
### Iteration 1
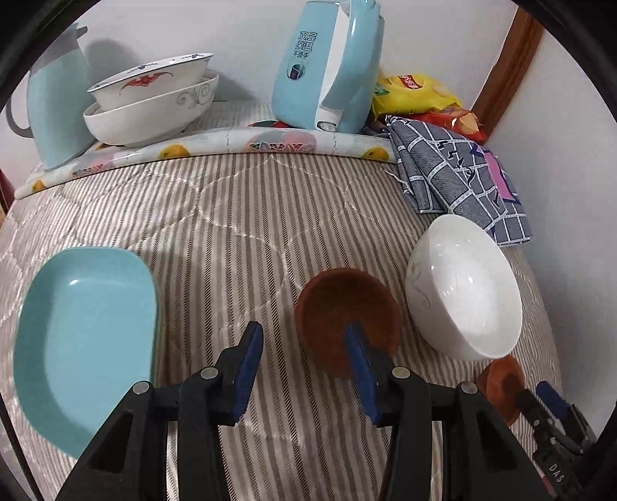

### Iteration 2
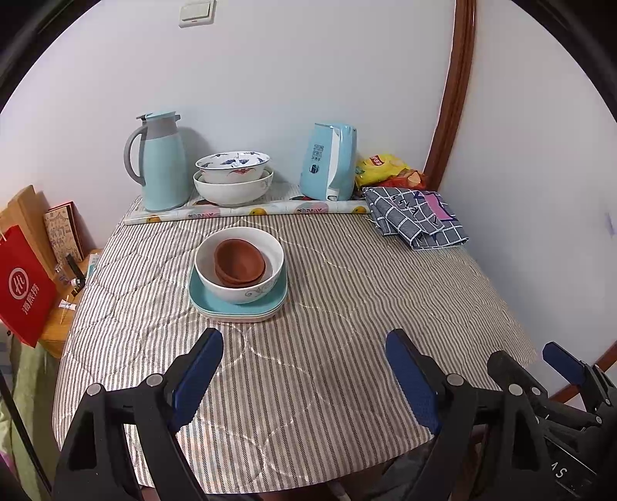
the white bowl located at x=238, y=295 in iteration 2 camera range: 28.2cm
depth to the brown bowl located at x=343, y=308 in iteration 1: 15.7cm
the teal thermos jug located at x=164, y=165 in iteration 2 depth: 43.6cm
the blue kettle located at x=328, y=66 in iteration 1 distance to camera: 19.9cm
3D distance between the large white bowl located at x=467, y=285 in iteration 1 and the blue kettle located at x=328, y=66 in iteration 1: 27.9cm
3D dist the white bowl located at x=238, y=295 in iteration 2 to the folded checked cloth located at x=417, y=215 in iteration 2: 48.4cm
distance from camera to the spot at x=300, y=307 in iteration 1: 14.0cm
